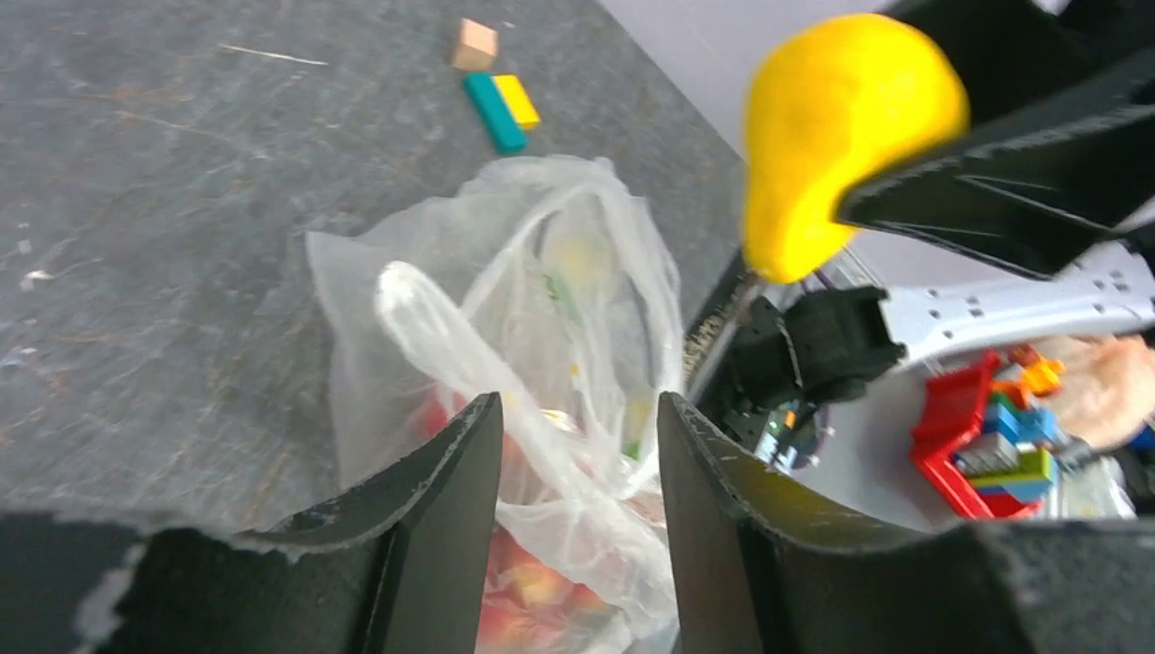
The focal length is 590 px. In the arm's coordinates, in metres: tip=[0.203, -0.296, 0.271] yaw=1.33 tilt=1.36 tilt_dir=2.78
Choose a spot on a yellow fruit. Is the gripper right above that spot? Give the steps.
Yellow fruit: at (856, 101)
Going straight down, the gripper lands at: (370, 525)
Offset right in the image: about 0.069 m
Offset up in the image: about 0.093 m
Image right, in the arm's axes = (cos(yaw), sin(yaw)) = (cos(1.33), sin(1.33)) = (0.238, 0.971)
Image up, in the arm's axes = (-sin(yaw), cos(yaw)) = (-0.971, 0.238)
Move = offset right * image right + offset up * image up = 0.069 * (0.238, 0.971) + 0.093 * (-0.971, 0.238) = (-0.074, 0.089) m
Target = tip + move = (0.203, -0.296) + (-0.074, 0.089) = (0.129, -0.207) m
Distance to move = sqrt((-0.074)^2 + 0.089^2) = 0.116 m
Lined up (within 0.02 m)? 0.116 >= 0.02, so no
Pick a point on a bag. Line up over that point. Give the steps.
Bag: at (519, 300)
Going straight down, the gripper lands at: (370, 525)
Offset right in the image: about 0.038 m
Offset up in the image: about 0.105 m
Image right, in the arm's axes = (cos(yaw), sin(yaw)) = (cos(1.33), sin(1.33)) = (0.238, 0.971)
Image up, in the arm's axes = (-sin(yaw), cos(yaw)) = (-0.971, 0.238)
Move = offset right * image right + offset up * image up = 0.038 * (0.238, 0.971) + 0.105 * (-0.971, 0.238) = (-0.093, 0.062) m
Target = tip + move = (0.203, -0.296) + (-0.093, 0.062) = (0.110, -0.234) m
Distance to move = sqrt((-0.093)^2 + 0.062^2) = 0.112 m
Already lined up (within 0.02 m)? 0.112 >= 0.02, so no
